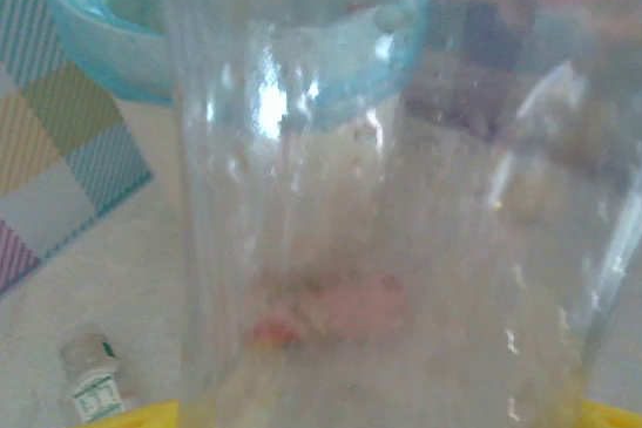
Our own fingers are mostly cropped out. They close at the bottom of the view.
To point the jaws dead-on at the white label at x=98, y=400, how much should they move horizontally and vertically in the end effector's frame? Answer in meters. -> 0.218m left and 0.197m down
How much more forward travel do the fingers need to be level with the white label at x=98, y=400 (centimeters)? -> Roughly 20.9cm
